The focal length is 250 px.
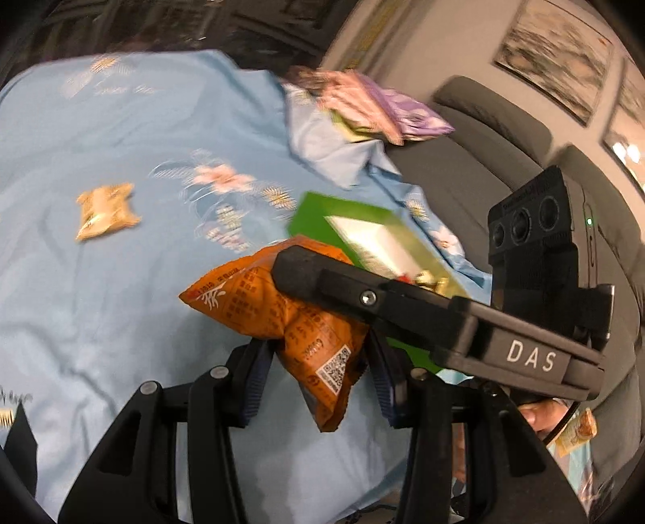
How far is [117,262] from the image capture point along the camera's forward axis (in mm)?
192

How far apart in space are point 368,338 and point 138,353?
0.181 m

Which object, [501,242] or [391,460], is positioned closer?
[501,242]

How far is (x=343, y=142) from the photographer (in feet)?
2.067

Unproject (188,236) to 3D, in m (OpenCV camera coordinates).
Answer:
(-0.162, -0.032, 0.265)

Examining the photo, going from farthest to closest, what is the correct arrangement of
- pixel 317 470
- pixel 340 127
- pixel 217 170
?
pixel 340 127
pixel 217 170
pixel 317 470

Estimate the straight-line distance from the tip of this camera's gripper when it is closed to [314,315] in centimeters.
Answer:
4.0

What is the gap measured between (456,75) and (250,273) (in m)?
1.360

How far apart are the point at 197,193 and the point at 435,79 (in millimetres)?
1293

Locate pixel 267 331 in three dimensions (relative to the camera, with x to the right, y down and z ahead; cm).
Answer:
(-2.2, 2.7, 9.2)

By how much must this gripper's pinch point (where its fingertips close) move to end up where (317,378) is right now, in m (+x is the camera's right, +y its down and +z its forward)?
(-0.002, 0.008, -0.045)

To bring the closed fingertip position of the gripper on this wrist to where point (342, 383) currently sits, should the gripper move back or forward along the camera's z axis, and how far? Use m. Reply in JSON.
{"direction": "back", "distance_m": 0.041}

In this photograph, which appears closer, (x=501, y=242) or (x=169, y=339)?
(x=501, y=242)

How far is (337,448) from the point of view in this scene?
0.545ft

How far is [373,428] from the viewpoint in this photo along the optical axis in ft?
0.627

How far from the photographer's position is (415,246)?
0.400m

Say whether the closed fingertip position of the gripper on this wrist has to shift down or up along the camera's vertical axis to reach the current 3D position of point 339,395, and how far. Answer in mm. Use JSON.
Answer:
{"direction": "down", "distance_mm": 18}

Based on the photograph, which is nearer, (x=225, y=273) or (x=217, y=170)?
(x=225, y=273)

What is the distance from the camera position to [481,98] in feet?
2.242

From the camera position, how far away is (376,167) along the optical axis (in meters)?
0.672

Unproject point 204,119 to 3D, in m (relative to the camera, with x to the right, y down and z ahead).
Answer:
(-0.277, -0.337, 0.460)

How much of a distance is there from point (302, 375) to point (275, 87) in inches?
26.69

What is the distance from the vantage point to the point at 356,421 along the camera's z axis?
0.191 m

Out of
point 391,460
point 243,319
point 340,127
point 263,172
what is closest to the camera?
point 243,319

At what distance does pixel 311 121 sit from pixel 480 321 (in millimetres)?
689

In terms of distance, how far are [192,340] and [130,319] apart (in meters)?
0.062

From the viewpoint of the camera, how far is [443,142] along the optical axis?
72.9 cm
